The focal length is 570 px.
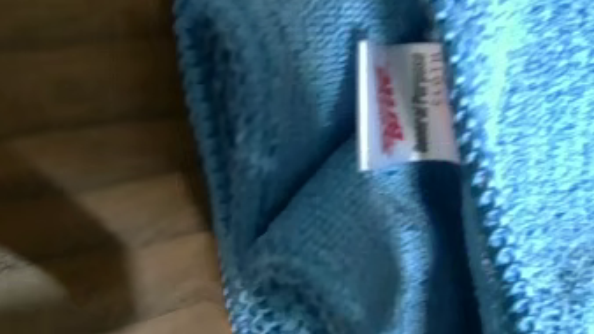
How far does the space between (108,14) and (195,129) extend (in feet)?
0.078

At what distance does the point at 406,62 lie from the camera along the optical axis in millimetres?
98

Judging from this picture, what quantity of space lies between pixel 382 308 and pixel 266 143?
32mm

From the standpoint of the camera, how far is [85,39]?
0.293 ft

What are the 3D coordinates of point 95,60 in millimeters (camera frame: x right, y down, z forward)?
(-32, -17, 91)

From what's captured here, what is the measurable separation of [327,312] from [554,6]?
0.074 m

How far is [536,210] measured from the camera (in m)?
0.115

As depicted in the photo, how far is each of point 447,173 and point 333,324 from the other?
0.109 ft

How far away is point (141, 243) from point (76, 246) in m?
0.012

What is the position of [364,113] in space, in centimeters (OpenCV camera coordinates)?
(1.1, -0.9, 9.4)

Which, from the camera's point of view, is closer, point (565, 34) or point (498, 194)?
point (498, 194)

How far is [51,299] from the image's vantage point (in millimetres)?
95

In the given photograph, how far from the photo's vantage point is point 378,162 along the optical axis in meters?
0.096

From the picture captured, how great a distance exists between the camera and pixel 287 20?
89 mm

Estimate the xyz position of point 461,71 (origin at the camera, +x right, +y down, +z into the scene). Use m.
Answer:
(0.025, -0.014, 0.087)

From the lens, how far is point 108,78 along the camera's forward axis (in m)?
0.093

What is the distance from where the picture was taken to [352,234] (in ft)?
0.303

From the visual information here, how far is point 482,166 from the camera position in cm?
8.9

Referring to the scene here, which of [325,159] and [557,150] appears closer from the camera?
[325,159]
